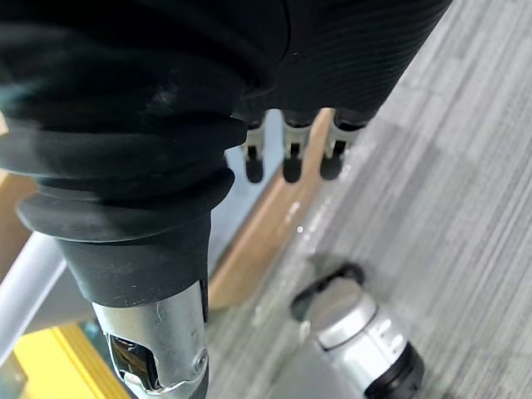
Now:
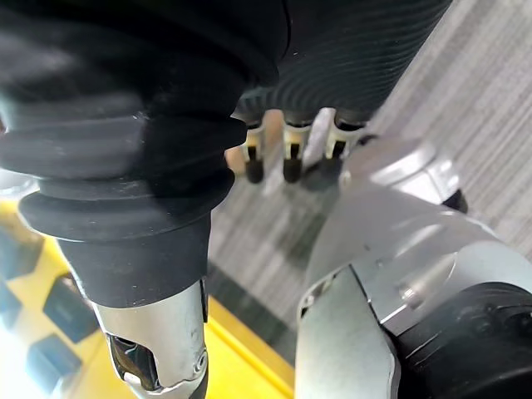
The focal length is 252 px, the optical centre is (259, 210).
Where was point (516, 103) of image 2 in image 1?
[486, 233]
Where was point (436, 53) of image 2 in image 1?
[398, 194]
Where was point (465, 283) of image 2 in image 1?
out of view
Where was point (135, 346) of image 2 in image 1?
on the gripper
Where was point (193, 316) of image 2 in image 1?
on the gripper
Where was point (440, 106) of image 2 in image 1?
[413, 238]
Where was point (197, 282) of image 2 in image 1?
on the gripper
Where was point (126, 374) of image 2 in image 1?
on the gripper
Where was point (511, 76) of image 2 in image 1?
[473, 210]
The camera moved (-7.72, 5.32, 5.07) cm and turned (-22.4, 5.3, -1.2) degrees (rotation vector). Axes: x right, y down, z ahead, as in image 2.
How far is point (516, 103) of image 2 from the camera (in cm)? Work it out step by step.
Same point in image 1: (486, 233)
Lens distortion: too large to triangulate
Depth by eye ≈ 44.4 cm
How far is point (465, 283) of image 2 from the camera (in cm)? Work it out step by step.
Same point in image 1: out of view, so can't triangulate
Depth by eye ≈ 10.5 cm
